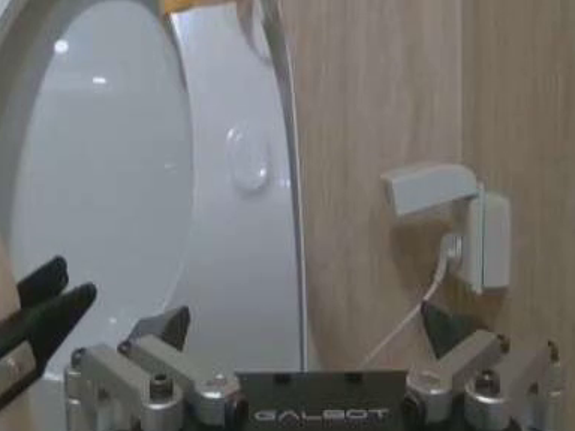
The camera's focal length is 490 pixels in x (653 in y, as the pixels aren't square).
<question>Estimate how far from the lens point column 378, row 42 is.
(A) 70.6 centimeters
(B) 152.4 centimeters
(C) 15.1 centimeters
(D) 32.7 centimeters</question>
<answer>A</answer>
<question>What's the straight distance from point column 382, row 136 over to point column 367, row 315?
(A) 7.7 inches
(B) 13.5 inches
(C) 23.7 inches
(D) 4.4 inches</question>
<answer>A</answer>
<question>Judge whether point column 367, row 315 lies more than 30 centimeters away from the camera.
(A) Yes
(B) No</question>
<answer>A</answer>
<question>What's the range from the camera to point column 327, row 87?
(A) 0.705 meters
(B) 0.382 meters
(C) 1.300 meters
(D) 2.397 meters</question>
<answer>A</answer>
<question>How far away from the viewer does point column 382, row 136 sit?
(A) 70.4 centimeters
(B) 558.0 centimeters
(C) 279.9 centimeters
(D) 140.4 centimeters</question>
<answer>A</answer>
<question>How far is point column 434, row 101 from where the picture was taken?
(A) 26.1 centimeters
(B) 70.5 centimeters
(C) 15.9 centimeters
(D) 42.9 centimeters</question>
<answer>B</answer>
